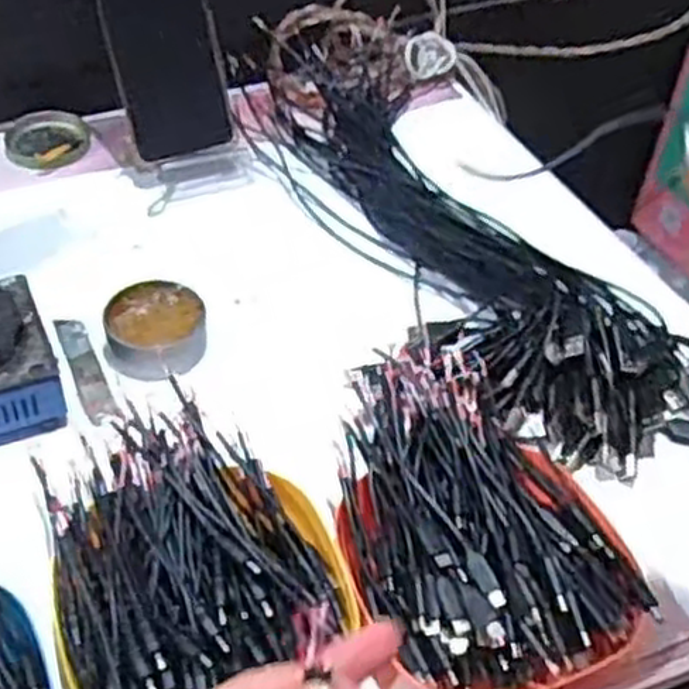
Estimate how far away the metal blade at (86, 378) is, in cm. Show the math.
Edges: (62, 319), (104, 421)
Actual size ~ 6.9 cm
Size in pixels = sqrt((104 - 62)**2 + (421 - 319)**2) = 110 px
Focal length ~ 1000 px
Depth = focal length * actual size / size in pixels = 1000 * 6.9 / 110 = 62.7 cm
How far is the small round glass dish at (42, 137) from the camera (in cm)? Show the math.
Edges: (3, 139), (92, 139)
Actual size ~ 7.2 cm
Size in pixels = 92 - 3 = 89 px
Depth = focal length * actual size / size in pixels = 1000 * 7.2 / 89 = 80.9 cm
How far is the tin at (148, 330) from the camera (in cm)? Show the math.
Edges: (104, 331), (207, 331)
Actual size ~ 6.6 cm
Size in pixels = 207 - 104 = 103 px
Depth = focal length * actual size / size in pixels = 1000 * 6.6 / 103 = 64.1 cm
